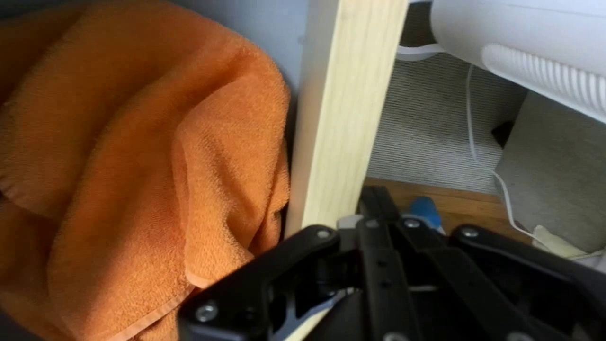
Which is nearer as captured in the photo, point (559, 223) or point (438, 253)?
point (438, 253)

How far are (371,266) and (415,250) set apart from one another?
2.1 cm

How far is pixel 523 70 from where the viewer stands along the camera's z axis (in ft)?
1.15

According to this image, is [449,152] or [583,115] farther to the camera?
[449,152]

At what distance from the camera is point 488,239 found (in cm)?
11.5

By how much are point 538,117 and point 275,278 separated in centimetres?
74.8

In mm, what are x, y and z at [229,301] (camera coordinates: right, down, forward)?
(-19, 33, 88)

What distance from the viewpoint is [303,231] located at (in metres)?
0.12

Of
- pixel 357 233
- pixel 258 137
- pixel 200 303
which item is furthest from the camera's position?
pixel 258 137

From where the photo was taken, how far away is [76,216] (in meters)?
0.20

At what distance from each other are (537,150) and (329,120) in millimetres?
674

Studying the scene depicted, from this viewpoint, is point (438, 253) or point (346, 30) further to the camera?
point (346, 30)

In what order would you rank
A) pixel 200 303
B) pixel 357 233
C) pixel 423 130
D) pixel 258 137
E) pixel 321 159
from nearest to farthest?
pixel 200 303 → pixel 357 233 → pixel 321 159 → pixel 258 137 → pixel 423 130

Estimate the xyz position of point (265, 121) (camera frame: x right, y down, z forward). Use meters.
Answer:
(-0.022, -0.028, 0.191)

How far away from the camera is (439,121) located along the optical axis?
85.7cm

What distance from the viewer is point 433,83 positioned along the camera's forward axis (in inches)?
31.89

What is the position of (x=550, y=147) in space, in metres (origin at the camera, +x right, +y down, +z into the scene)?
(0.444, -0.044, 0.628)

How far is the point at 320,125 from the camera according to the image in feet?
0.46

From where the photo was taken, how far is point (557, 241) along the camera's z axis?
22.50 inches

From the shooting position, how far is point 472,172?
92.9 cm

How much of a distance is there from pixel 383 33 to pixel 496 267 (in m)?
0.09

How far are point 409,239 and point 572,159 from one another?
2.035 feet

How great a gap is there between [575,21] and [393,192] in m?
0.71
